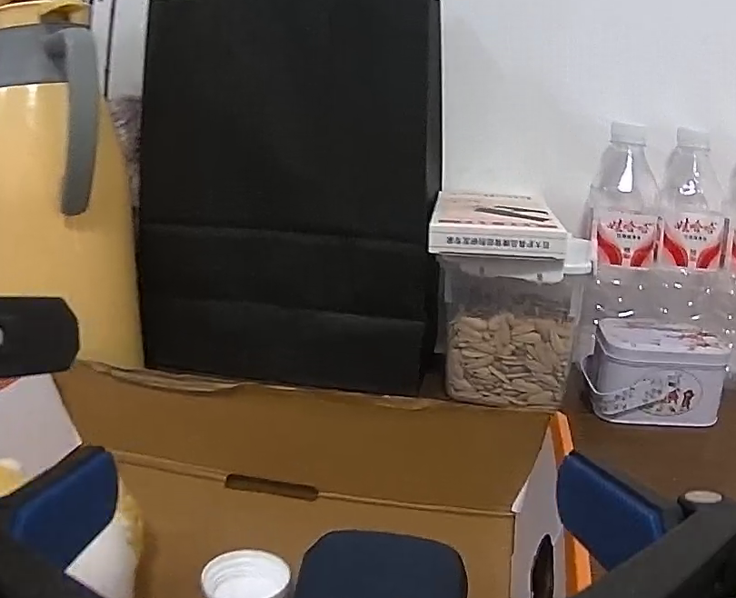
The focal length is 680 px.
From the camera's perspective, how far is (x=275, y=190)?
1.750ft

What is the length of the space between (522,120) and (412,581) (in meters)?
0.441

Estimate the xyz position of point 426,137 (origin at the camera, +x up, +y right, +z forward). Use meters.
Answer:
(0.118, 0.043, 0.487)

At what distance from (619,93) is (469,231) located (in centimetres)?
22.8

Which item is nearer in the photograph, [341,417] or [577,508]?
[577,508]

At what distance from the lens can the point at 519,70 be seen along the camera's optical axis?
0.571 metres

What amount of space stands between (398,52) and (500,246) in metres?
0.162

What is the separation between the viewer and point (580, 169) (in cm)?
58.3

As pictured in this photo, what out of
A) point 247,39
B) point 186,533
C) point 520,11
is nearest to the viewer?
point 186,533

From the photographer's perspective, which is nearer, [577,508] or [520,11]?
[577,508]

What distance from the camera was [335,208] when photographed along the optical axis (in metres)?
0.523

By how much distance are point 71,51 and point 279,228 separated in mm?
222

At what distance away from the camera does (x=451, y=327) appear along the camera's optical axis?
521 millimetres

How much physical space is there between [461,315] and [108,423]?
26.8cm

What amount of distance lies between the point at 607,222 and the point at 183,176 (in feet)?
1.178

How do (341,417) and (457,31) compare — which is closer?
(341,417)

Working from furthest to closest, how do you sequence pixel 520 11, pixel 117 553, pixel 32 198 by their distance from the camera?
pixel 520 11
pixel 32 198
pixel 117 553

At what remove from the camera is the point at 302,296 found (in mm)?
547

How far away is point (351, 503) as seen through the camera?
0.387m

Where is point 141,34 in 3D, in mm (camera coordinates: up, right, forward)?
(273, -232, 632)

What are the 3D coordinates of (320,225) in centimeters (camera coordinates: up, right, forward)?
(5.7, -3.7, 52.9)

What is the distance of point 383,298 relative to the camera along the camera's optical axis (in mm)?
529

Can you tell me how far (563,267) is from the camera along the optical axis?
46.3cm
